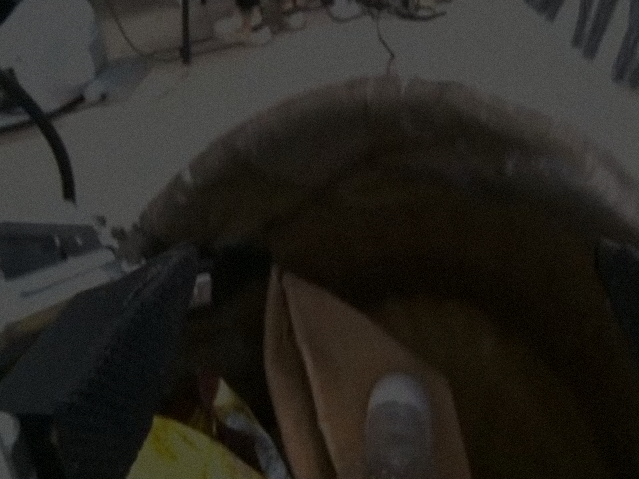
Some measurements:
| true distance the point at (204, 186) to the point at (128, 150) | 134.5cm |
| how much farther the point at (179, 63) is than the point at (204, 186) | 162.4cm |
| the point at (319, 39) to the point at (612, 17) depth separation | 133.5cm |
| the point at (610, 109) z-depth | 49.8cm |
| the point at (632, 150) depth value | 47.5cm |
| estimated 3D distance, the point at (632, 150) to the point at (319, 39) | 148.5cm |
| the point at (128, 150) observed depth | 141.0cm |
